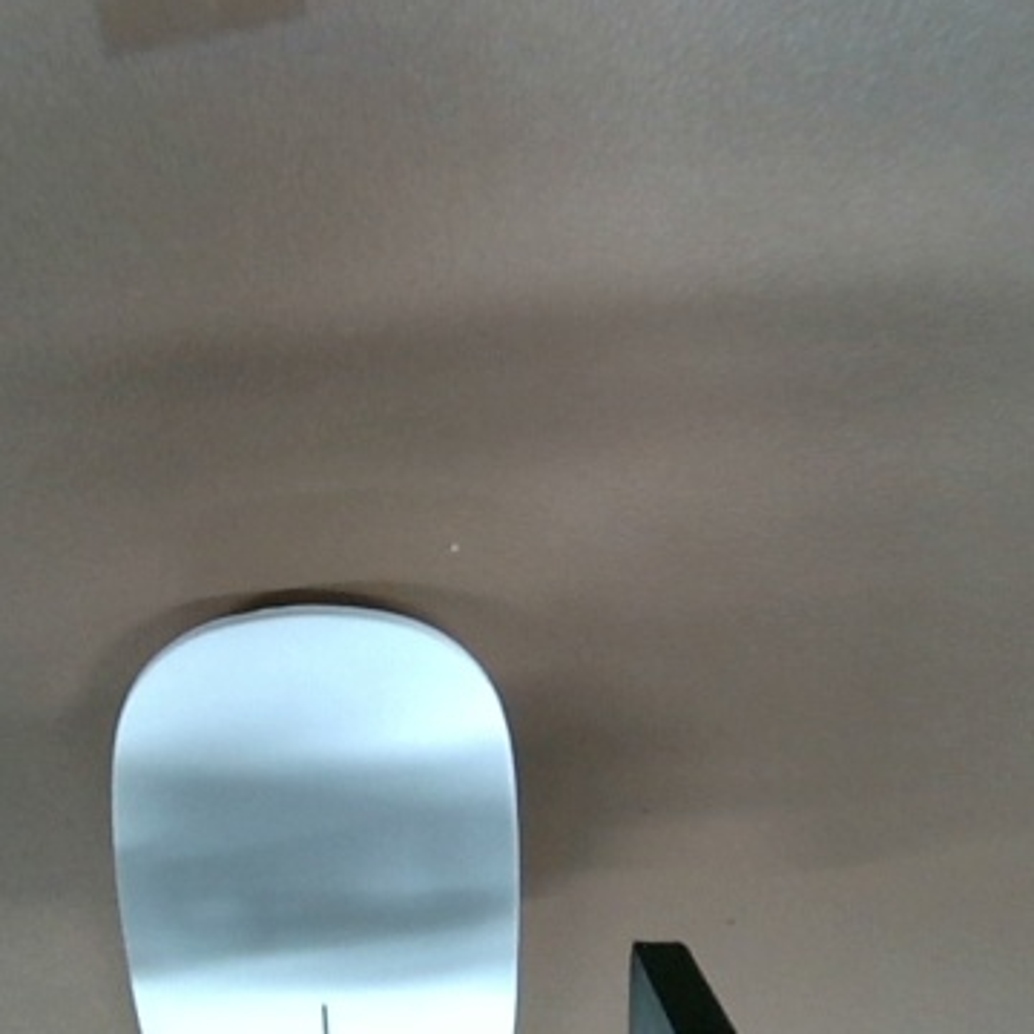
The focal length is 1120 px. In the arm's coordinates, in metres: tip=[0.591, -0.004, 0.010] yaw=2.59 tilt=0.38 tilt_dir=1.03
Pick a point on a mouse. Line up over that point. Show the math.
Mouse: at (317, 894)
Going straight down, the gripper lands at: (307, 957)
Error right in the picture ~ 0.002 m
Error up in the picture ~ 0.010 m
Picture right, in the arm's axes = (cos(yaw), sin(yaw)) = (cos(2.59), sin(2.59)) = (-0.852, 0.524)
Picture up, in the arm's axes = (-sin(yaw), cos(yaw)) = (-0.524, -0.852)
Move = error right * picture right + error up * picture up = 0.002 * (-0.852, 0.524) + 0.010 * (-0.524, -0.852) = (-0.007, -0.007) m
Target = tip + move = (0.591, -0.004) + (-0.007, -0.007) = (0.584, -0.011) m
Length of the move = sqrt((-0.007)**2 + (-0.007)**2) = 0.010 m
Lined up to begin with (within 0.02 m)? 0.010 < 0.02, so yes
